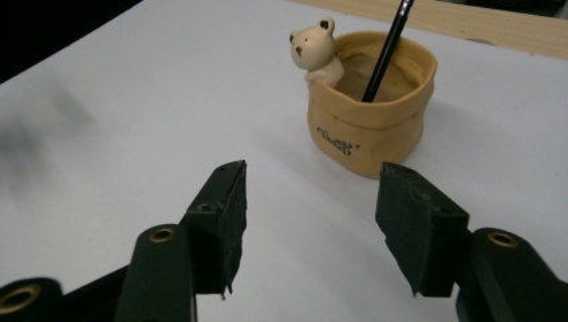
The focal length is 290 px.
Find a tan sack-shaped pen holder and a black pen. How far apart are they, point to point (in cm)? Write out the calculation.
Tan sack-shaped pen holder: pixel (366, 133), depth ≈ 17.9 cm
Black pen: pixel (397, 27), depth ≈ 18.1 cm
Difference in the image plane ≈ 6.9 cm
Depth difference = 18.1 − 17.9 = 0.2 cm
Total distance = √(difference in the image plane² + depth difference²) = √(6.9² + 0.2²) = 6.9 cm
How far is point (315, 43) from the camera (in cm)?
16.6
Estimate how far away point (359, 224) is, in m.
0.200
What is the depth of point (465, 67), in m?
0.265
